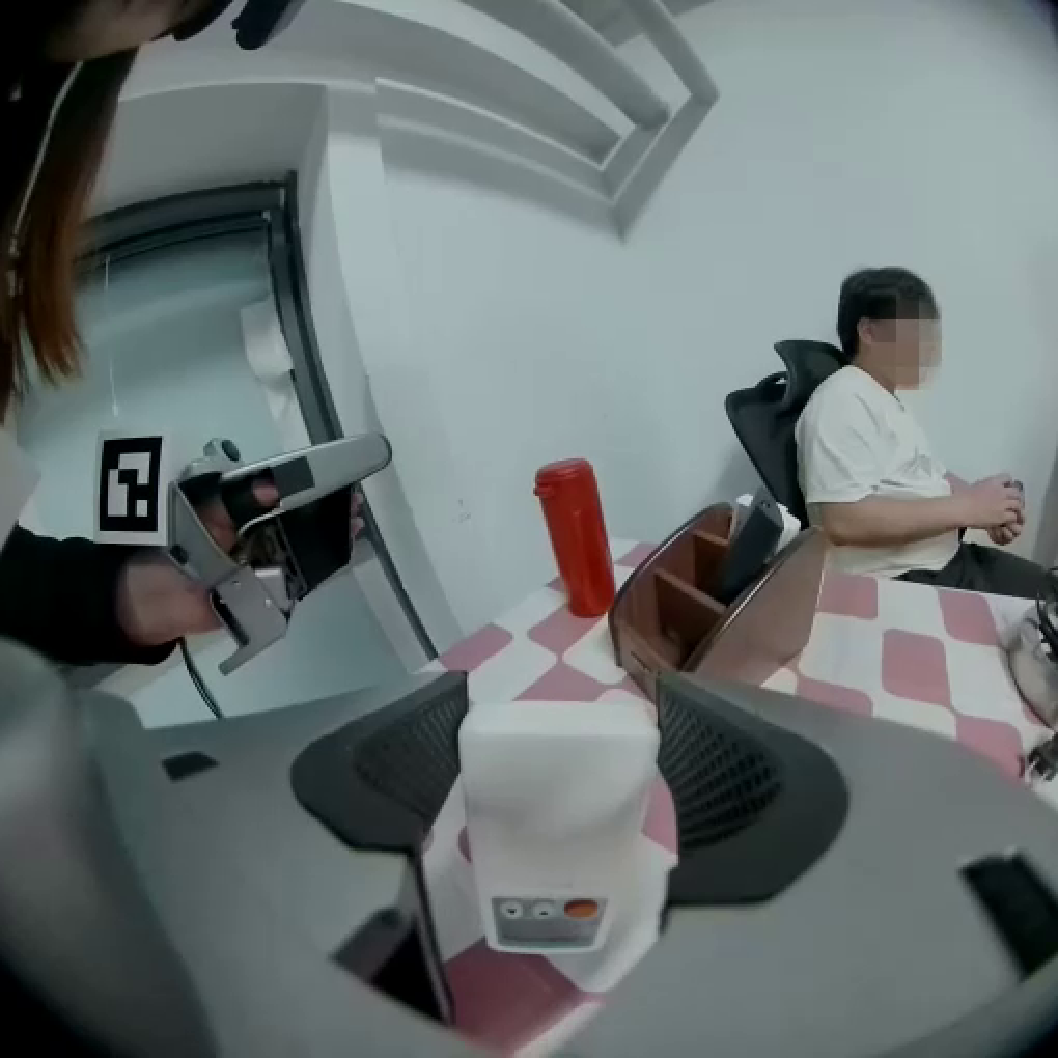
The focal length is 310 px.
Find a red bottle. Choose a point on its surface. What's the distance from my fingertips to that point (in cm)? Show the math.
Where the fingertips would meet: at (535, 670), depth ≈ 10.7 cm
Red bottle: at (571, 538), depth ≈ 33.0 cm
Forward = object depth - fingertip depth = 33.0 - 10.7 = 22.3 cm
Right of the fingertips ≈ 2.4 cm
Down from the fingertips ≈ -3.6 cm
Straight-line distance = √(forward² + right² + down²) = √(22.3² + 2.4² + (-3.6)²) = 22.7 cm
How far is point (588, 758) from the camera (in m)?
0.07
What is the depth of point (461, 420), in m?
0.57
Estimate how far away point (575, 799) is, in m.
0.07
